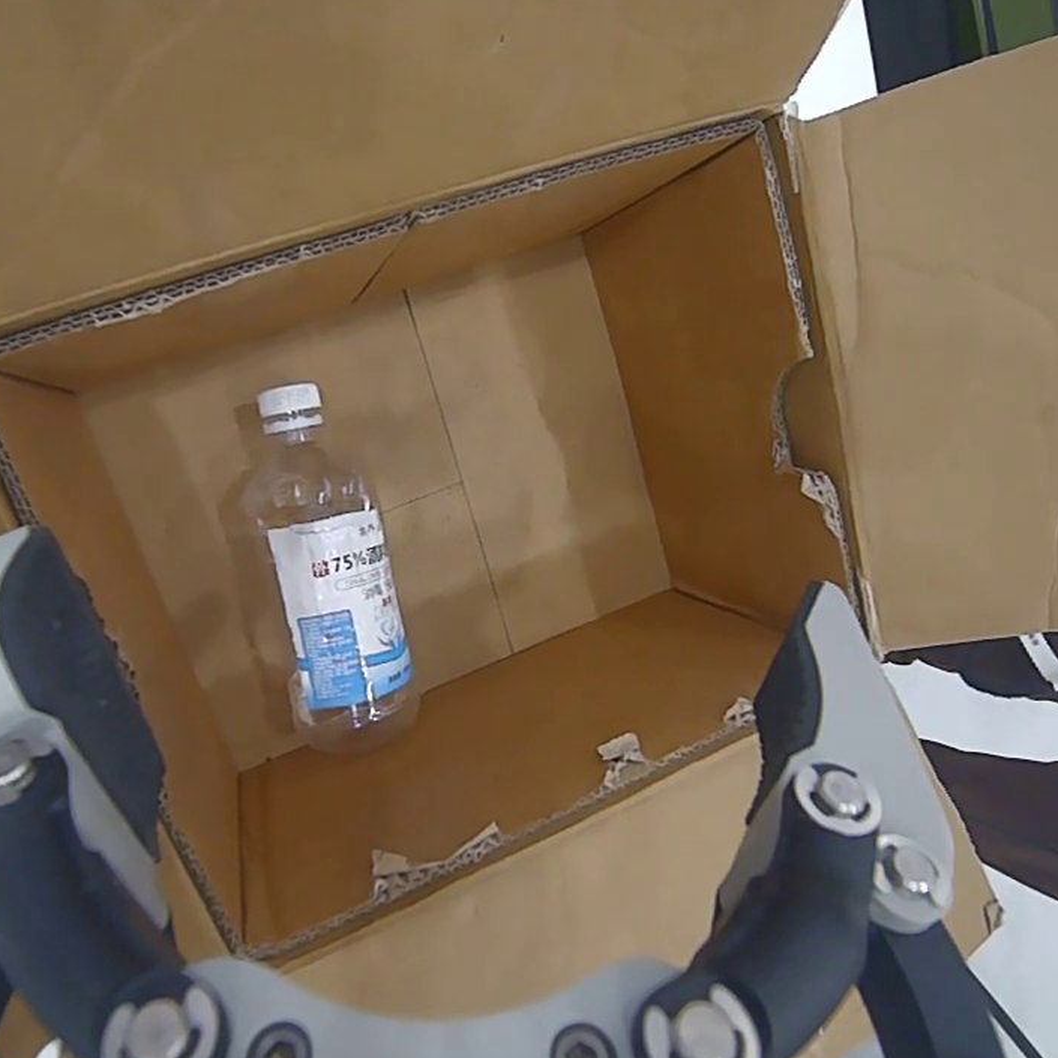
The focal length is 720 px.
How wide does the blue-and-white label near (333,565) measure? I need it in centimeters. That'd be about 5.3 centimeters.
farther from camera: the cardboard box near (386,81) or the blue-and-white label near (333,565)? The blue-and-white label lies farther out.
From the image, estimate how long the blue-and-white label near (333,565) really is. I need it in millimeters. It measures roughly 90 millimeters.
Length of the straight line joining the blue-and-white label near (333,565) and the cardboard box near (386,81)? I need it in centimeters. Approximately 20.4 centimeters.
